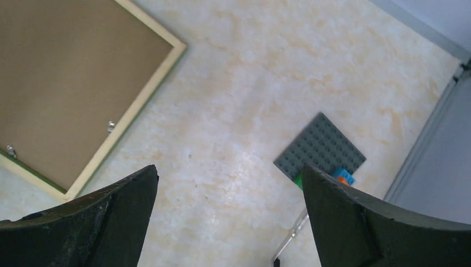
Should the end effector go left or right so it's aligned with the small metal clip at pixel x=10, y=149?
Left!
The grey studded baseplate at pixel x=321, y=148 - right of the hand or not?
yep
How far does the hand have to reach forward to get level with the small metal clip at pixel x=10, y=149, in cm? Roughly is fine.
It's 15 centimeters.
How far is the grey studded baseplate at pixel x=321, y=148 beyond where the jaws currently end, along the gripper axis, in cm? Roughly is fine.
Something like 19 centimeters.
